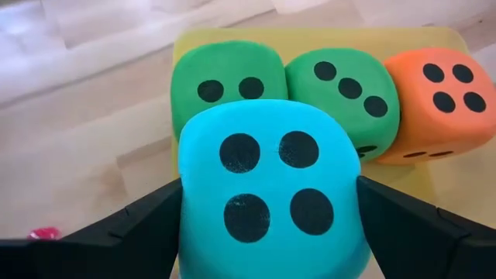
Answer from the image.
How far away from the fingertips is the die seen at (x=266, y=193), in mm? 18
